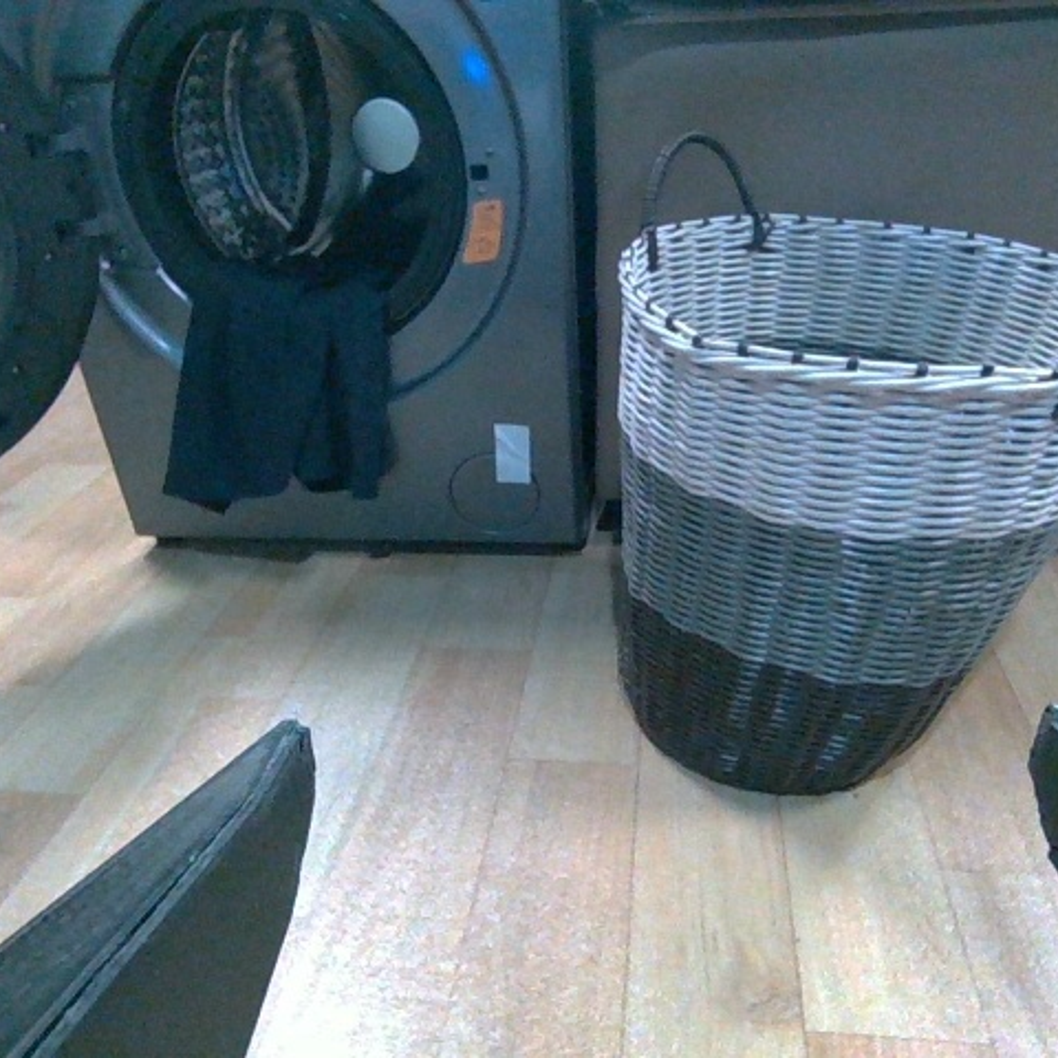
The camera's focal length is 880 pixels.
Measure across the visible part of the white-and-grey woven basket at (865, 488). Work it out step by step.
Physical size ≈ 51.8 cm
Edge pixels: (882, 766), (927, 228)
Size in pixels = √((927 - 882)² + (766 - 228)²) = 540 px
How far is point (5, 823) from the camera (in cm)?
80.9
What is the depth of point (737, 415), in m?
0.622
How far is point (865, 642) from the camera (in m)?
0.697
